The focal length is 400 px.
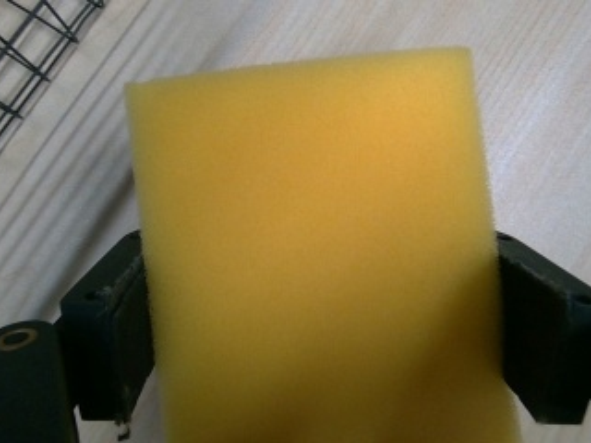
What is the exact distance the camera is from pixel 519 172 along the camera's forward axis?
0.124 m

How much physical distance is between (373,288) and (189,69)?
8.4 centimetres

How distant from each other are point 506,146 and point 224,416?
0.361ft

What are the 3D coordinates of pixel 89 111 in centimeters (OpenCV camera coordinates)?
(-5.9, -3.1, 11.1)

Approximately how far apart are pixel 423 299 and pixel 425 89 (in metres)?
0.036

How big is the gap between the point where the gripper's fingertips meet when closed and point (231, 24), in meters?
0.069

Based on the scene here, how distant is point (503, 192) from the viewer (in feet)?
0.405

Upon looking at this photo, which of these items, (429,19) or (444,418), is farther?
(429,19)

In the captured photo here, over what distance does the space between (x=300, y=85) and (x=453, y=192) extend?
3.2cm

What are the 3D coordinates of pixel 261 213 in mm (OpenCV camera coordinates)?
(-6, -1, 67)

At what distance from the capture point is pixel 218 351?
0.069 m

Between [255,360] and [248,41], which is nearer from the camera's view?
[255,360]

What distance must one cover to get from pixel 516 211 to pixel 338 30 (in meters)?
0.076

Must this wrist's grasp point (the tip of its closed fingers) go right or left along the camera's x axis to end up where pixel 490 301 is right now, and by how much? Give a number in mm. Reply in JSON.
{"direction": "right", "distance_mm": 30}

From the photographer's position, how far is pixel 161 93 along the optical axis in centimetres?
6.6

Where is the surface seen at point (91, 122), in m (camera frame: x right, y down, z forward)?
(-0.058, -0.028, 0.110)

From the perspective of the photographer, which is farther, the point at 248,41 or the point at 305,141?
the point at 248,41

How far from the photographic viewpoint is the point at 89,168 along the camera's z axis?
110 mm

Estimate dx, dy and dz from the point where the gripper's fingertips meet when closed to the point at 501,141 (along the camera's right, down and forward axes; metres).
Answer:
(0.057, -0.031, 0.011)

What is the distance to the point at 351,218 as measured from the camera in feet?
0.223

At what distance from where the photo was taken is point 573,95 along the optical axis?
0.128 meters

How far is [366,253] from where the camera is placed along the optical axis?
6.9 cm

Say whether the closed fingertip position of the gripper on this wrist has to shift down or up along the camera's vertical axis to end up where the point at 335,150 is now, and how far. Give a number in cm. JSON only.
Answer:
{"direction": "up", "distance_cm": 1.8}

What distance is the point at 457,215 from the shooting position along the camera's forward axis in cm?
7.1
